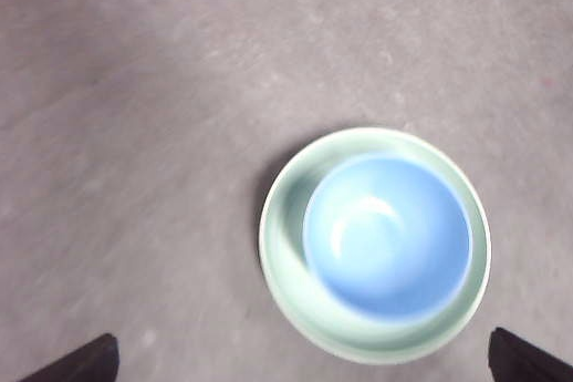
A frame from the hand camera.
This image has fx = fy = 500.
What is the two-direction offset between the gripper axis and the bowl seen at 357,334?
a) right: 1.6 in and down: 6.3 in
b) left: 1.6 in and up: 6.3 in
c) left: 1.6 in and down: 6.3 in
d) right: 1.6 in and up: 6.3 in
a
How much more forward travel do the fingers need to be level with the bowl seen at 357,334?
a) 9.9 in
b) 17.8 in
a
